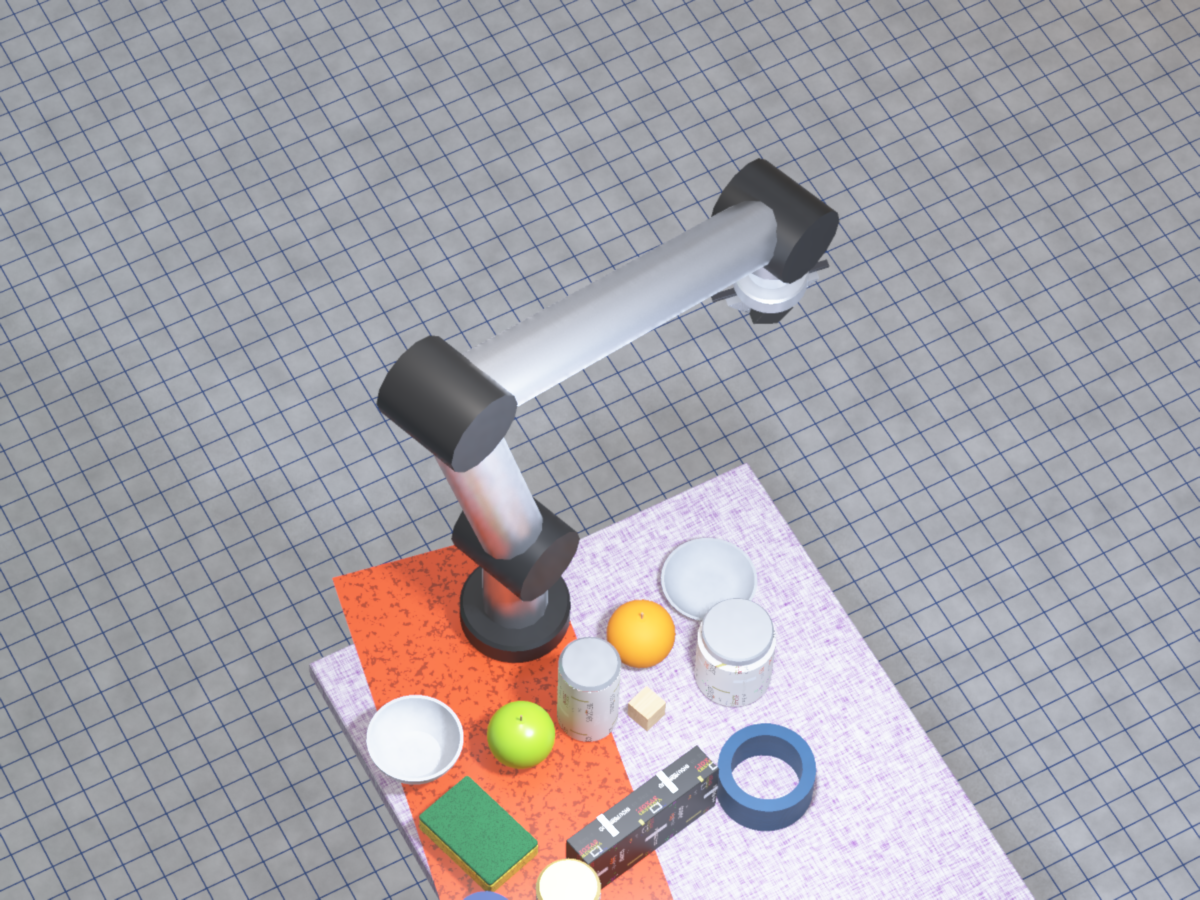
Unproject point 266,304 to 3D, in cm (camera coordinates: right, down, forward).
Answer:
(-47.1, -20.5, 546.2)

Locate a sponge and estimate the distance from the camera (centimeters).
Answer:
(478, 834), 406.3 centimeters

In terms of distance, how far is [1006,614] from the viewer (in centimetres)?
522.4

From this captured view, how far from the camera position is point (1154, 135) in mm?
5652

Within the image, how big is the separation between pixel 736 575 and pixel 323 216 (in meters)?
1.474

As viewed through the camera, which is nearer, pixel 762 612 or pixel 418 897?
pixel 762 612

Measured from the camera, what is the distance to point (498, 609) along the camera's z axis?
13.650ft

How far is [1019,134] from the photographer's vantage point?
18.529 ft

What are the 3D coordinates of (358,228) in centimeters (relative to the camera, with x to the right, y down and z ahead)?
(-34.6, -31.7, 553.4)

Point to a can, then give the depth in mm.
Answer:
(588, 689), 4054 mm

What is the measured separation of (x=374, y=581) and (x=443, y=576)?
0.076 metres

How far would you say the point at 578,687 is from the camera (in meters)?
4.055

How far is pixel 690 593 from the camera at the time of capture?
13.946ft

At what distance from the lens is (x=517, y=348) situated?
12.337 ft

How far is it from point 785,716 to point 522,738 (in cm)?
29.7

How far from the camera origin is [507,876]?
4.056 m

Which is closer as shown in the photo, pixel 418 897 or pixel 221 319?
pixel 418 897

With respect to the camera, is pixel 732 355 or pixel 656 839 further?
pixel 732 355

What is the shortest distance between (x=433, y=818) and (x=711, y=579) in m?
0.430
